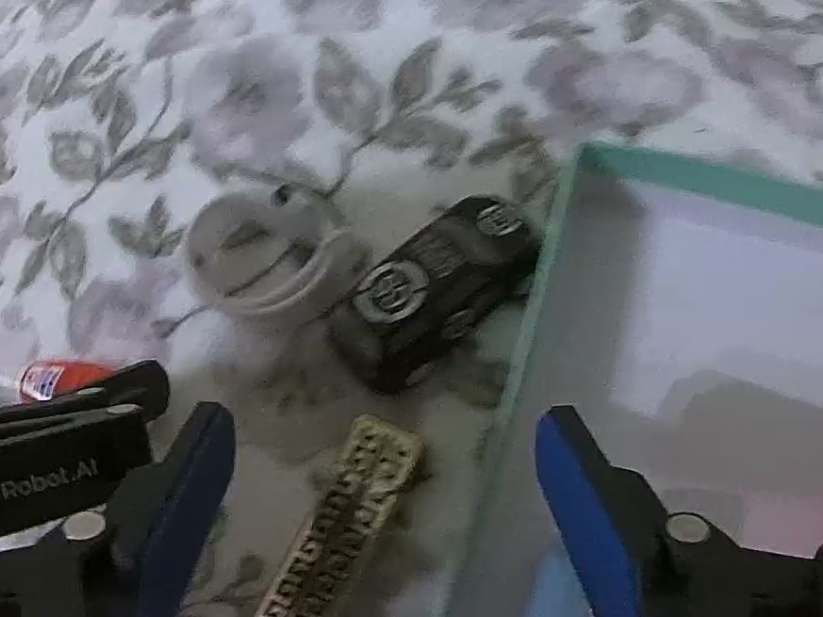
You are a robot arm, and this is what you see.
Direction check: does moving the teal-rimmed box at <814, 218> to the black patterned case at <436, 293> mean going left or right in the image?
Left
Hey, in this wrist-cam shot, is the black patterned case at <436, 293> down or up from the gold patterned bar?
Up
To get the gold patterned bar onto the teal-rimmed box at <814, 218>, is the required image direction down or up?
Up
Based on the photo, is the black patterned case at <436, 293> narrow enough to grip with fingers that open to 1.5 cm?
No
In the wrist camera image, does the gold patterned bar need to be moved right or left to be at the teal-rimmed box at <814, 218>?
Right
